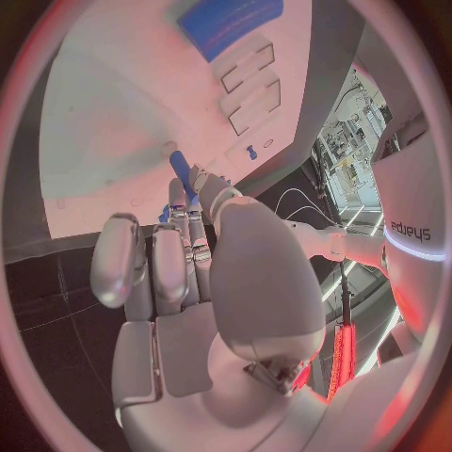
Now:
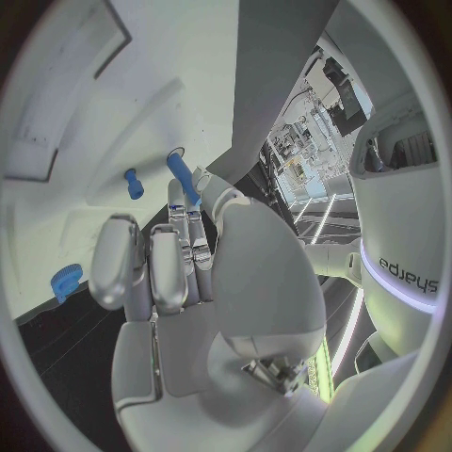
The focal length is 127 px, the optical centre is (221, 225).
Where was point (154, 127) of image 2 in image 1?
[264, 128]
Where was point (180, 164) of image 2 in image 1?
moved
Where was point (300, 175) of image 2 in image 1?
[353, 178]
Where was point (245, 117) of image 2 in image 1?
[302, 124]
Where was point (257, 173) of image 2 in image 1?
[309, 168]
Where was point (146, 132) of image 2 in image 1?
[260, 130]
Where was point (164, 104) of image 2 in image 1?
[270, 120]
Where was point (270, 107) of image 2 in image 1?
[318, 117]
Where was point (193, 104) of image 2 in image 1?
[279, 119]
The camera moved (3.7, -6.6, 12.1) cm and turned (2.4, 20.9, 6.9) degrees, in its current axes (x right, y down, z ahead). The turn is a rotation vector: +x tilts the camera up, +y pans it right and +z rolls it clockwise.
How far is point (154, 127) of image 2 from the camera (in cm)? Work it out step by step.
Same point in image 1: (264, 128)
Lens distortion: too large to triangulate
Estimated depth ≈ 8.0 cm
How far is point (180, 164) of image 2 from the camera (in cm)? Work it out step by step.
Same point in image 1: it moved, so can't triangulate
Estimated depth ≈ 12.2 cm
